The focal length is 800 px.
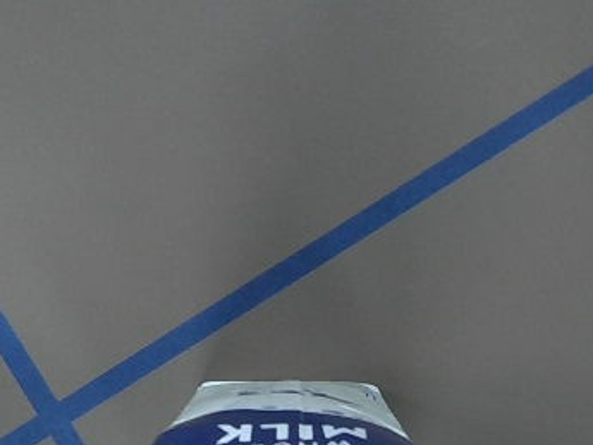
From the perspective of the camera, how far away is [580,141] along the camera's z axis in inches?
13.03

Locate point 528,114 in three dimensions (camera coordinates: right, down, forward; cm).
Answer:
(9.2, -4.3, 33.1)

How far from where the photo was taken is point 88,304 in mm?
322

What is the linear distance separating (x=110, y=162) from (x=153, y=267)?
1.83 inches

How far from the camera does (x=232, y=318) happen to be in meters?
0.323

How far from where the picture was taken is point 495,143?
0.330m

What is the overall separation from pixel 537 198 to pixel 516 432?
94 millimetres

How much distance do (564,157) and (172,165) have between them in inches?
6.19

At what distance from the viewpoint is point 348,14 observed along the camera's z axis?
334 mm

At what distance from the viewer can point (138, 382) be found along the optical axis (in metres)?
0.320

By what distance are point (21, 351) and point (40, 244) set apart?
4.5 cm

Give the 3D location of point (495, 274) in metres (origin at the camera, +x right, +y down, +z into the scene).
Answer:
(0.080, 0.021, 0.326)

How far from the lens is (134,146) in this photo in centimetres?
32.8

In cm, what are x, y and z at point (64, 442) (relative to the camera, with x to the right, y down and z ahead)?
(-9.5, 9.0, 31.8)

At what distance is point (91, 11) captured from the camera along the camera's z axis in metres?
0.333

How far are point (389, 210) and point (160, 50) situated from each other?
0.113 m

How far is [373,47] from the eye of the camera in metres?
0.333
